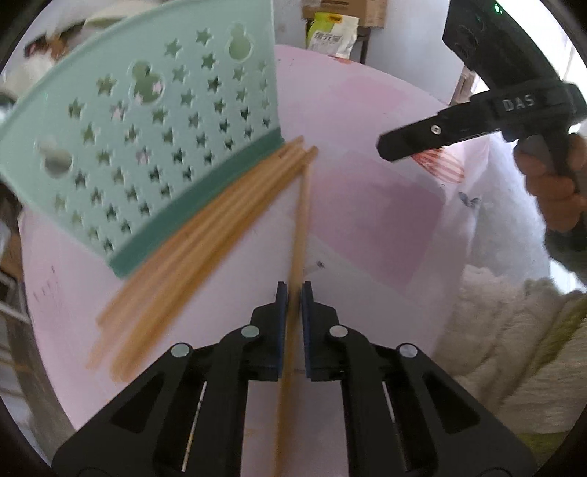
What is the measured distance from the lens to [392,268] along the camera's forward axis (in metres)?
0.142

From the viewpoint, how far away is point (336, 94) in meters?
0.256

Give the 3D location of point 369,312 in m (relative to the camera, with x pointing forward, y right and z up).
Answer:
(0.129, 0.046, -0.048)

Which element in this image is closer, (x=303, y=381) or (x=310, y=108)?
(x=303, y=381)

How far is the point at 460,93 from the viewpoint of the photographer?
1.025 metres

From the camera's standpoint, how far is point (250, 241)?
0.153 metres

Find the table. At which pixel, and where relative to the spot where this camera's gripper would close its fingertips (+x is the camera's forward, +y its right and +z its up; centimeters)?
(367, 206), offset (3.6, 5.5, 5.7)

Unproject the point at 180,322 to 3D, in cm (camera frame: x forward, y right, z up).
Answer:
(12.4, -7.4, -5.7)

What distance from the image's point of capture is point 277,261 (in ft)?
0.479

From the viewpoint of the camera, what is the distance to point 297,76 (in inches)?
11.26

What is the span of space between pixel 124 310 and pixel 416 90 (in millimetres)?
468

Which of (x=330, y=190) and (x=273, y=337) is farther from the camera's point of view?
(x=330, y=190)

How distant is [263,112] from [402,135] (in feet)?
0.345

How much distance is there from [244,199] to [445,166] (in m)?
0.203

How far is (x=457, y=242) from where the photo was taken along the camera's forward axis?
149mm

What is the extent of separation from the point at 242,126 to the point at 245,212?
6.5cm

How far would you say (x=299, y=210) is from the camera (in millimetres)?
165

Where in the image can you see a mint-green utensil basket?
(147,128)

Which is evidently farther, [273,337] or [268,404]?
[268,404]
